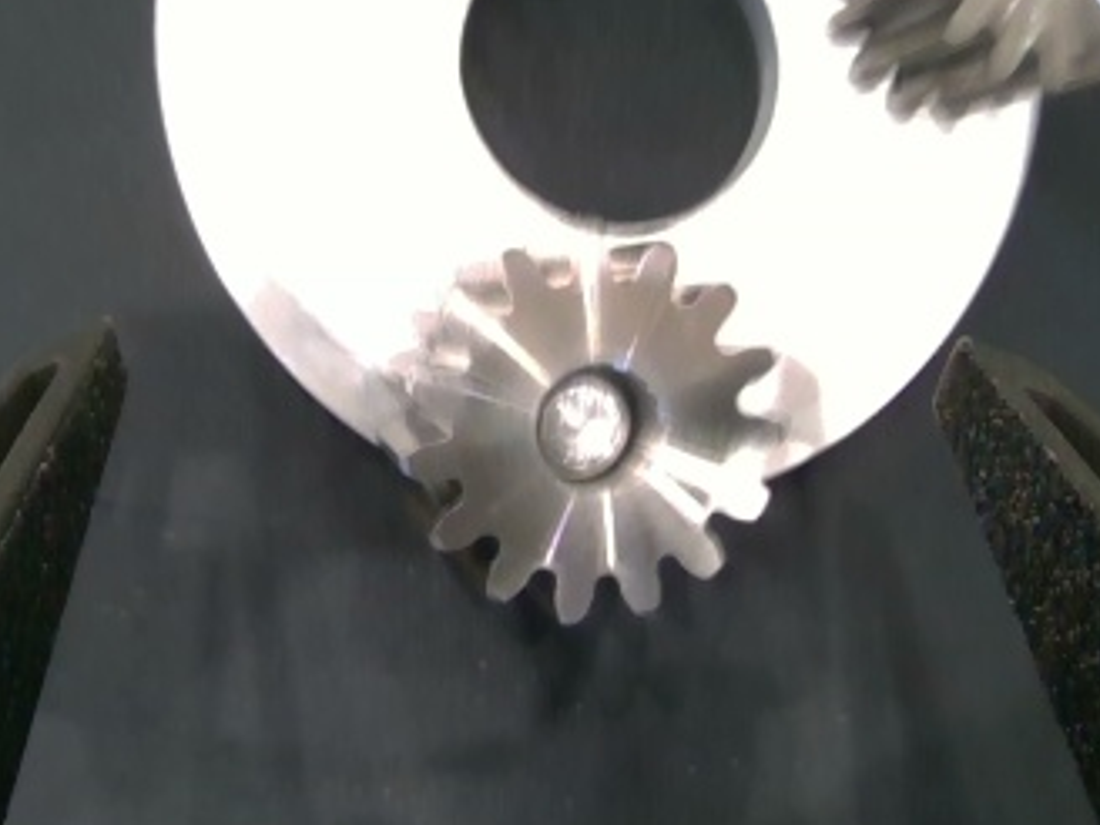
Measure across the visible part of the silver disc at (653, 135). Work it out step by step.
Real size ≈ 13.6 cm
Edge pixels: (169, 135), (1031, 135)
Size in the image = 1031 - 169 = 862 px
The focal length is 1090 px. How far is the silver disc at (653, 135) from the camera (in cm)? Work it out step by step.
Distance from the camera = focal length · real size / size in the image = 1090 · 13.6 / 862 = 17.2 cm
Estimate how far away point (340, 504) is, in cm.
17.5
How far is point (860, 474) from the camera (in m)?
0.187
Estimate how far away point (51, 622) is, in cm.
10.2
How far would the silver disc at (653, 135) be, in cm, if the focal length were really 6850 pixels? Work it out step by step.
Distance from the camera = focal length · real size / size in the image = 6850 · 13.6 / 862 = 108.1 cm
